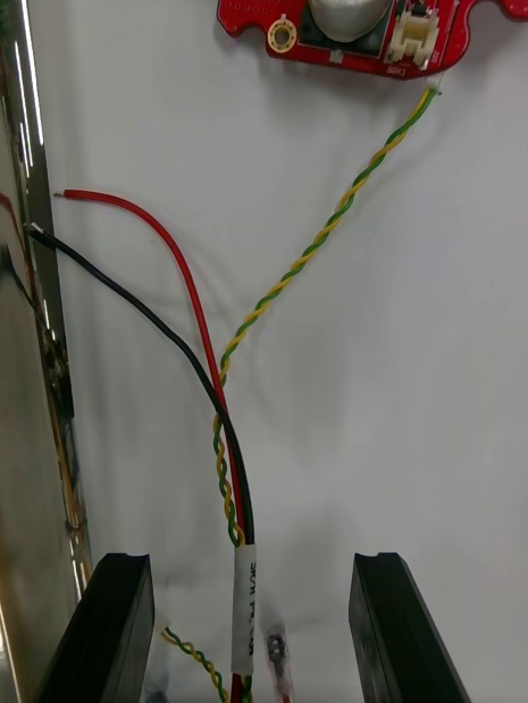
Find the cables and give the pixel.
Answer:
(244, 487)

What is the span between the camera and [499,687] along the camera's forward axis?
153mm

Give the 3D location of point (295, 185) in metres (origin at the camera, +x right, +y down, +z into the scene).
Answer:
(0.008, -0.039, 0.106)

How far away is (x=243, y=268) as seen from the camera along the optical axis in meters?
0.112

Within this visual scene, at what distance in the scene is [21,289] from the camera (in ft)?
0.350

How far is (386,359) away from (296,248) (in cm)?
3.7

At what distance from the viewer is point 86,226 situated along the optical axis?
0.109m

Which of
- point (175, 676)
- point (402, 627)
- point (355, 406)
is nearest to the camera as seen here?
point (402, 627)

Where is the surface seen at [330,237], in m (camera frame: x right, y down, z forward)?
(0.016, -0.028, 0.109)

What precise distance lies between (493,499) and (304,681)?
92 mm

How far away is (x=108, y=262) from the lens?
4.39 inches

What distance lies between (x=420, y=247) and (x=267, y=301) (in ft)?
0.130

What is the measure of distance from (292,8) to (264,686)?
199 mm

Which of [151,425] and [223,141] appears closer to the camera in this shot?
[223,141]

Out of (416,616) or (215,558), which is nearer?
(416,616)

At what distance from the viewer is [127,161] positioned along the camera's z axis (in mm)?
104

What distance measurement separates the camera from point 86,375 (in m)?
0.120

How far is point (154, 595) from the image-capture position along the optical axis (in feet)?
0.470
